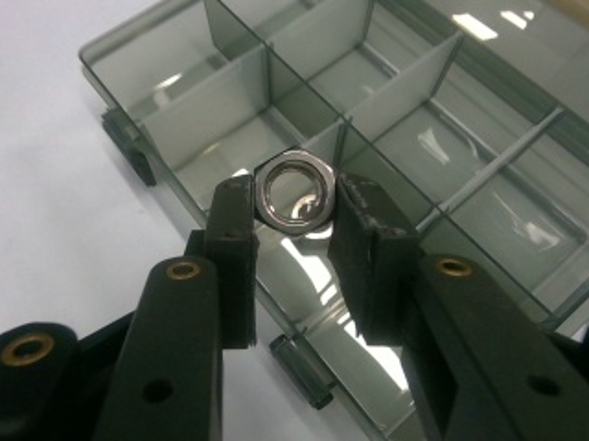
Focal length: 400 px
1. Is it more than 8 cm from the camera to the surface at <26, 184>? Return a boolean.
True
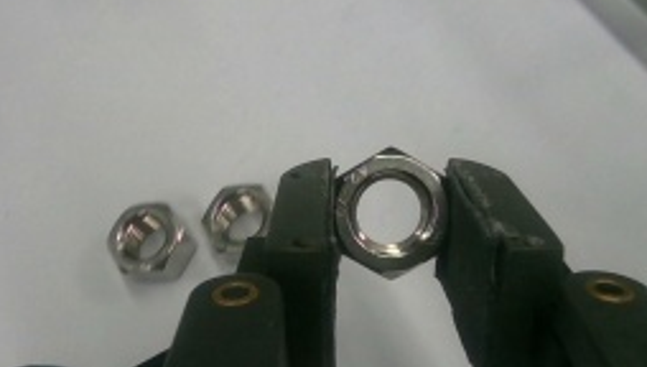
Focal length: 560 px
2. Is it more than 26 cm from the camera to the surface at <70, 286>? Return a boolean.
False
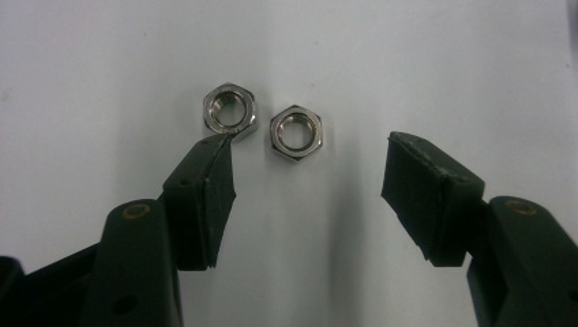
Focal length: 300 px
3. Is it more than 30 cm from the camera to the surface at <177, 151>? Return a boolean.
False
